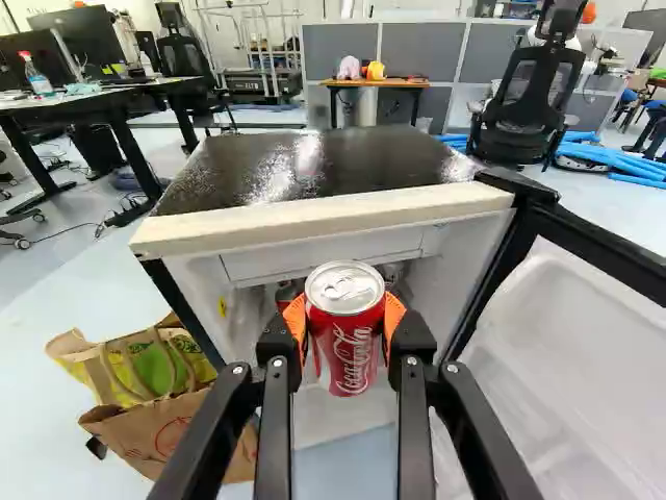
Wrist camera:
A string stretched from pixel (159,144) to the red drink can at (348,339) would measure 14.0 feet.
The red drink can at (348,339) and pixel (159,144) differ in depth, and the closer of them is the red drink can at (348,339).
The range from the camera to pixel (559,182) is 7.4 feet.
Of the two, pixel (162,121) and pixel (297,441), the farther is pixel (162,121).
Of pixel (605,384) and pixel (357,326), the camera is farther from pixel (605,384).
From the viewpoint of this photo, pixel (602,89) is 8.1 feet away.
Pixel (602,89) and pixel (357,326) are 13.1 feet apart.
